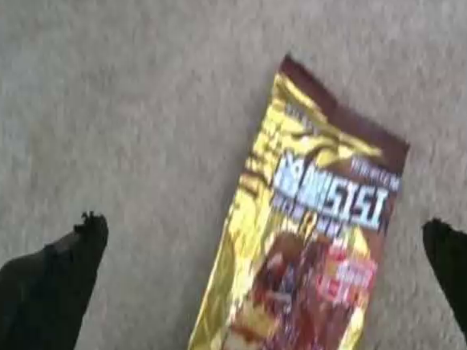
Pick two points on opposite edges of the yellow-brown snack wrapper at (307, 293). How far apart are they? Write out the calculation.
Real size ≈ 7.1 cm
Endpoints: (213, 267), (365, 309)
Size in pixels = √((365 − 213)² + (309 − 267)²) = 158 px
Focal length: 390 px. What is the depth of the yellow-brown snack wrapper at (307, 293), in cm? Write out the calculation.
Depth = focal length × real size ÷ size in pixels = 390 × 7.1 ÷ 158 = 17.5 cm
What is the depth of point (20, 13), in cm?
19.5
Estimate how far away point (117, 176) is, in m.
0.182
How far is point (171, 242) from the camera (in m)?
0.179
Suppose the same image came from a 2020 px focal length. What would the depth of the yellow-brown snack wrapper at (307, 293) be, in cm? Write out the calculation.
Depth = focal length × real size ÷ size in pixels = 2020 × 7.1 ÷ 158 = 90.8 cm
